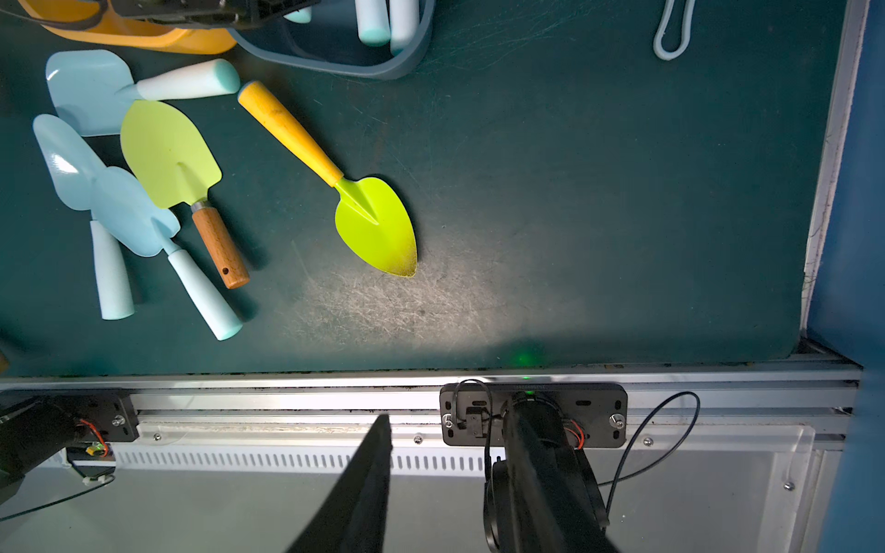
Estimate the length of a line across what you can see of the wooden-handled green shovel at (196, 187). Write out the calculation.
Physical size: about 6.5 cm
Edge pixels: (166, 208), (220, 172)
Size in the image = sqrt((220 - 166)^2 + (208 - 172)^2) = 65 px
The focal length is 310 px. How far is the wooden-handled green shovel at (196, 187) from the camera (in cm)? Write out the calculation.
Distance from the camera = focal length * physical size / size in the image = 310 * 6.5 / 65 = 31.0 cm
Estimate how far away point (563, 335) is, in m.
0.329
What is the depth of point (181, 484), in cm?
43.0
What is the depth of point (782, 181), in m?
0.275
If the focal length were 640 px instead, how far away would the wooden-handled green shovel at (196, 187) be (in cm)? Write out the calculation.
Distance from the camera = focal length * physical size / size in the image = 640 * 6.5 / 65 = 64.0 cm
